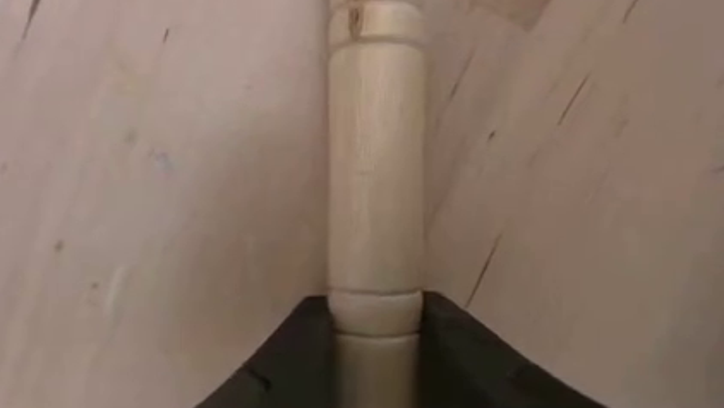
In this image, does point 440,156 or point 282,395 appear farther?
point 440,156

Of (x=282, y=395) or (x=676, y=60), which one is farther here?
(x=676, y=60)

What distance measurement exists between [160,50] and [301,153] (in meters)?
0.03

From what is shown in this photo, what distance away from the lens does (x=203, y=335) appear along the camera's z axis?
10.7cm

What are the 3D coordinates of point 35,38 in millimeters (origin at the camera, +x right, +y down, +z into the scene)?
(-61, -31, 100)

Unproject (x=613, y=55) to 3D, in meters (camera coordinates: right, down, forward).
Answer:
(0.051, -0.030, 0.119)

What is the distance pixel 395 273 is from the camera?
0.310 ft

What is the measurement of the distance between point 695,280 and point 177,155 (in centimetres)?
11.3

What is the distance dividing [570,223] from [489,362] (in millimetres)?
53

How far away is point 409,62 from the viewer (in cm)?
9.8

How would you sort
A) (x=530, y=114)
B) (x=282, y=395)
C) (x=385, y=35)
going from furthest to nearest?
(x=530, y=114) > (x=385, y=35) > (x=282, y=395)

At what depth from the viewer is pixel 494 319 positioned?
0.12 meters

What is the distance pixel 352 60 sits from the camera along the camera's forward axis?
0.319 ft

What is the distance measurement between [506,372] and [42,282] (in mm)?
86

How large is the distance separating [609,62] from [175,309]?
0.332 ft

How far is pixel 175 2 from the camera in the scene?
0.340 feet

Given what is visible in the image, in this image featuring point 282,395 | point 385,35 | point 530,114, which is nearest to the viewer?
point 282,395

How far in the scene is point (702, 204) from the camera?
12.5 centimetres

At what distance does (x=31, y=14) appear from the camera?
99 mm

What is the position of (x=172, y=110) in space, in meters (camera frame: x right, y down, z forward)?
(-0.037, -0.018, 0.105)

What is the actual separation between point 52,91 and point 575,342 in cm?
11.8

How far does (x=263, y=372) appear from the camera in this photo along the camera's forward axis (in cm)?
6.9

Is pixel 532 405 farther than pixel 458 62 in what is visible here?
No
